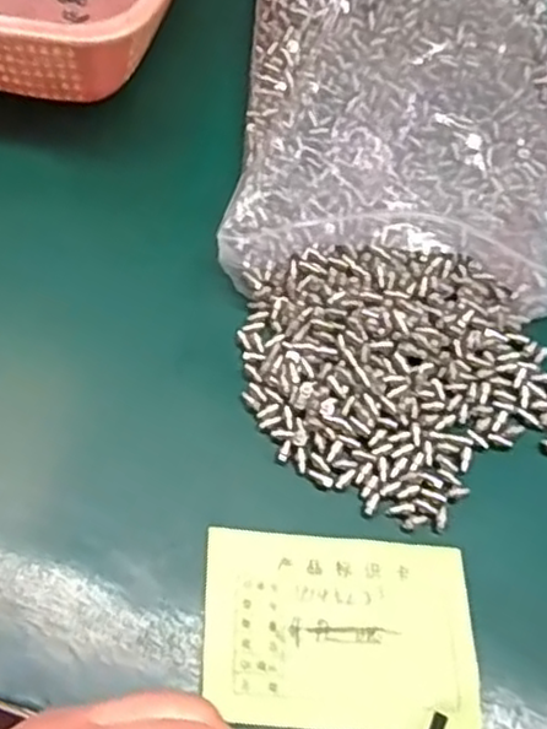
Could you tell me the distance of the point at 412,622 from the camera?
31.3 cm

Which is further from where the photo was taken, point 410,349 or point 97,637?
point 410,349

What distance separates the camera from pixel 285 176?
387 mm

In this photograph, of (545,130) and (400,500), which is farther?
(545,130)

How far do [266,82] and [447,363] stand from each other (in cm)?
16.8

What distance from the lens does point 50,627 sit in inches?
11.59

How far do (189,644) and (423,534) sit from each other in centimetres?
10.1

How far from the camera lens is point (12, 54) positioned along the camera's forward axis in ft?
1.210

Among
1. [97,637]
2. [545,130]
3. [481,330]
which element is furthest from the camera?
[545,130]

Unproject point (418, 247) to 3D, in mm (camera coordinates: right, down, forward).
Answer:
(65, -54, 378)

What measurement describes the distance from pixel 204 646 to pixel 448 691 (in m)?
0.086

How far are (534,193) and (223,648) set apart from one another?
0.836ft

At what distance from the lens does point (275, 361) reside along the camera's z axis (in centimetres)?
35.3

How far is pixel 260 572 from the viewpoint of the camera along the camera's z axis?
31.4 centimetres

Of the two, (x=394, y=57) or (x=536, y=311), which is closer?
(x=536, y=311)

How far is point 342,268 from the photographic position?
37.0 centimetres

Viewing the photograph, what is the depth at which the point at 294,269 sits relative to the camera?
367 mm

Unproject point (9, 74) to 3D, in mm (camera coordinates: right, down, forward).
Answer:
(-131, -145, 385)

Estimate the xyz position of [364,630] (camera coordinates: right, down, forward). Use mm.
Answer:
(32, 95, 311)

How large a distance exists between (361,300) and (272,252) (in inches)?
1.75

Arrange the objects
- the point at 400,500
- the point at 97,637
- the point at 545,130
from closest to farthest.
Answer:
the point at 97,637 < the point at 400,500 < the point at 545,130

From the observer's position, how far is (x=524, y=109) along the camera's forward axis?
16.35 inches

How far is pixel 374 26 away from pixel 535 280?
0.511 feet
